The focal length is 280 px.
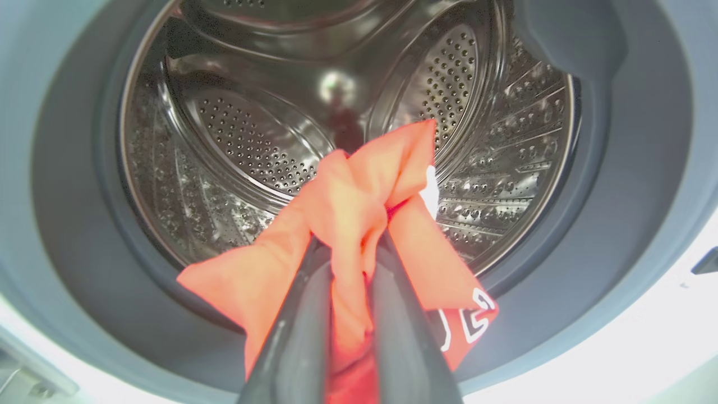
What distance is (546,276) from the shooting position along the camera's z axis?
0.23 meters

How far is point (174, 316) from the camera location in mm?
186

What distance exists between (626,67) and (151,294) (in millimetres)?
293

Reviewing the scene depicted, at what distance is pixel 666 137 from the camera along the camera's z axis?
0.414 ft

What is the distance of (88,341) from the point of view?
14.8 centimetres

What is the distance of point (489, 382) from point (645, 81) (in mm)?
233

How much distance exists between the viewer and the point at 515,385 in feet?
0.77

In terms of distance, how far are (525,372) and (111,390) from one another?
324 millimetres

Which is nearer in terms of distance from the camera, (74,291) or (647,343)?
(74,291)

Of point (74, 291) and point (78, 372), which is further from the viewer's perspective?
point (78, 372)

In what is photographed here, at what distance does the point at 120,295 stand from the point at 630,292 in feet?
1.00

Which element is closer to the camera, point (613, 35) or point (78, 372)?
point (613, 35)

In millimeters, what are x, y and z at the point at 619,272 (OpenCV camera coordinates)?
(167, 48, 169)

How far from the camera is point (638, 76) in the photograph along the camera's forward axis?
122mm

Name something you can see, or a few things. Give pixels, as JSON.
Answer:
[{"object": "clothes", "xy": [347, 190]}, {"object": "steel drum", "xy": [252, 139]}]

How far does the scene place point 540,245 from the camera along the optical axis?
0.24m

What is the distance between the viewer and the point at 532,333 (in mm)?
216

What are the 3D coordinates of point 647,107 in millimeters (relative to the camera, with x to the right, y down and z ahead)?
(143, -44, 129)
